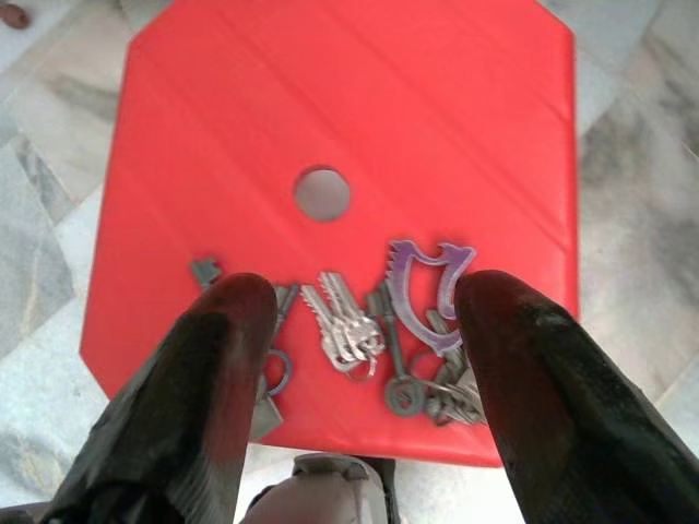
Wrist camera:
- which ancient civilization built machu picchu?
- the inca
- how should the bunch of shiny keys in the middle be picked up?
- pinch it gently by the ring or the key heads so the keys hang down together.
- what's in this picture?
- two dark gripper fingers reach over a red plastic stool top with some bunches of keys and a purple plastic piece on it, above a stone-look tiled floor.
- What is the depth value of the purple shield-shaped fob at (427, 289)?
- Roughly 22.2 cm.
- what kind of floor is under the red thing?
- it's a tiled floor with a grey and white marbled look.
